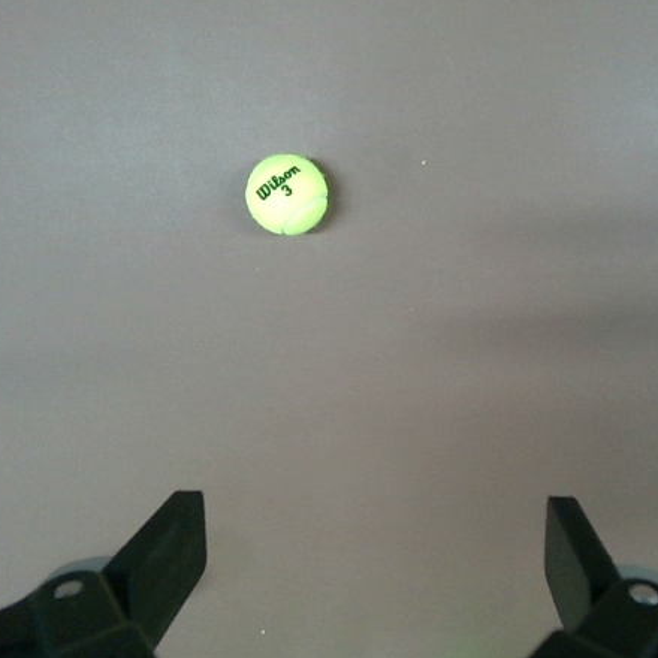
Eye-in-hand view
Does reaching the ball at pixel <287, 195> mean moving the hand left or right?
left
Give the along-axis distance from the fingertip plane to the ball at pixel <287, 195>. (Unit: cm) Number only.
31.9
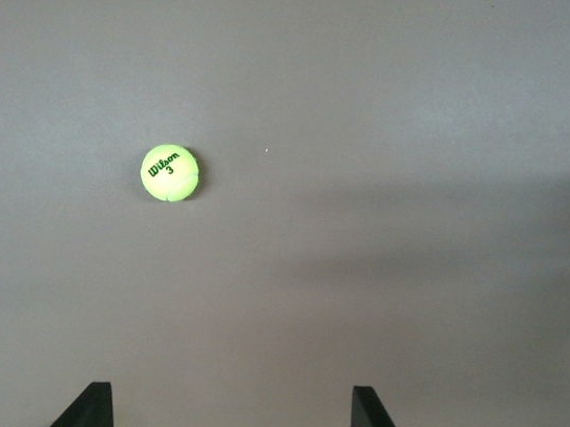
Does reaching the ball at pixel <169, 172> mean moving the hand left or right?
left
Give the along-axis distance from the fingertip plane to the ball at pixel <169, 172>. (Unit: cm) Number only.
31.6
